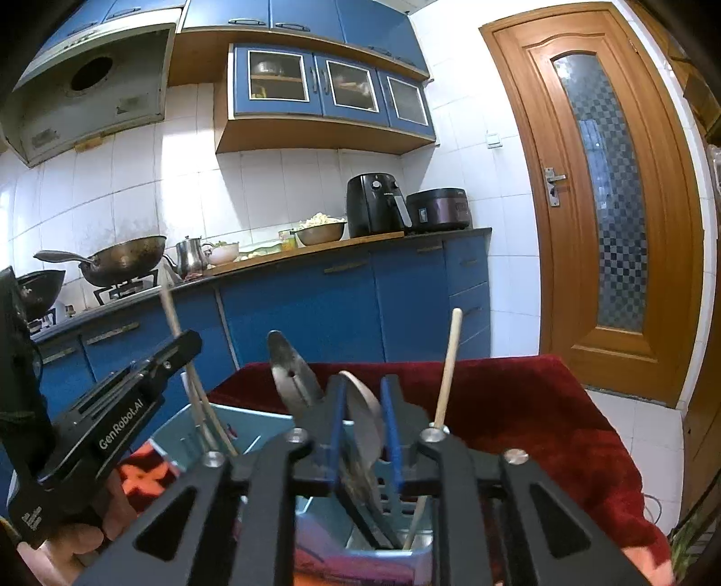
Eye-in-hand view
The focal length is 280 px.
- how far away is the red cloth at <518, 406> from the camera in this shot
Use a full sentence.
- The red cloth at <518, 406> appears at a camera distance of 26.4 centimeters.
- What's the distance between the pale blue holder at <253, 433> and the red cloth at <518, 406>? Use a full sentence.
- A straight line from the pale blue holder at <253, 433> to the red cloth at <518, 406> would be 27.2 centimeters long.
- How far does the camera sit from the pale blue holder at <253, 433>? Use a full sentence.
- Seen from the camera, the pale blue holder at <253, 433> lies at a depth of 17.4 centimeters.
- Please verify whether the lens is less than 41 centimeters from the surface at <318, 231>.
- no
- I'm trying to figure out if the surface at <449, 95> or the surface at <206, 213> is closer to the camera. Which? Use a full sentence.
- When the surface at <449, 95> and the surface at <206, 213> are compared by distance to the camera, the closer is the surface at <206, 213>.
- Which is further off, the surface at <524, 431> or the surface at <531, 327>? Use a full sentence.
- Depth comparison of the surface at <524, 431> and the surface at <531, 327>: the farther is the surface at <531, 327>.
- Please compare the surface at <421, 400> and the surface at <435, 112> and say which is nearer to the camera. Use a full sentence.
- Between the surface at <421, 400> and the surface at <435, 112>, the lens is nearest to the surface at <421, 400>.
